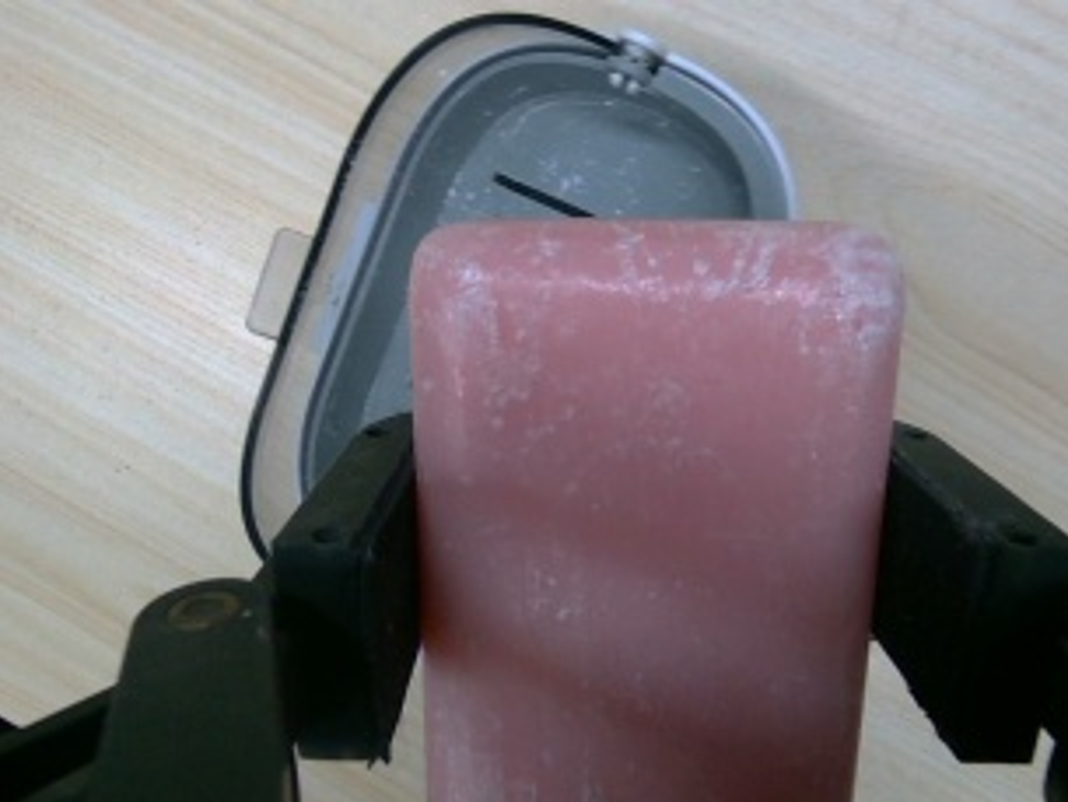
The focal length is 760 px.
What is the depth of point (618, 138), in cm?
15.6
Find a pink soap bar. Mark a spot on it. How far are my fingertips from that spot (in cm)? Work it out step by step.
Where the fingertips would meet: at (633, 464), depth ≈ 11.2 cm
Pink soap bar: at (660, 358), depth ≈ 7.4 cm
Ahead = object depth − fingertip depth = 7.4 − 11.2 = -3.8 cm
Right of the fingertips ≈ 0.0 cm
Down from the fingertips ≈ -1.2 cm
Total distance = √(ahead² + right² + down²) = √((-3.8)² + 0.0² + (-1.2)²) = 4.0 cm
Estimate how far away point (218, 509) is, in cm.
22.0
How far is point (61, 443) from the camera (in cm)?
22.3
